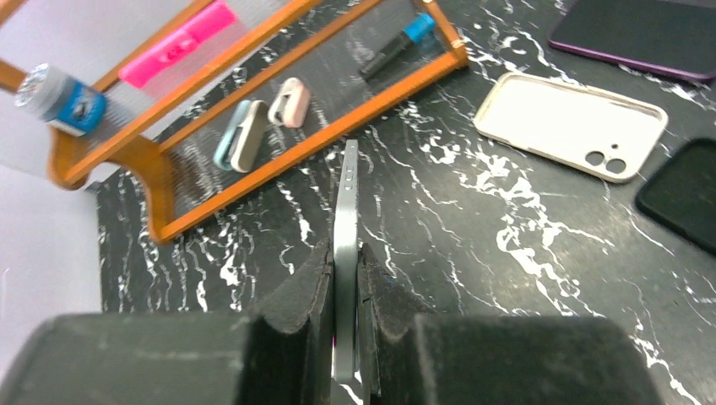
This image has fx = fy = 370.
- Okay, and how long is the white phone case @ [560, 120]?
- approx. 15.5 cm
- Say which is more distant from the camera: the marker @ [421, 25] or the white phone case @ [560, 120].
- the marker
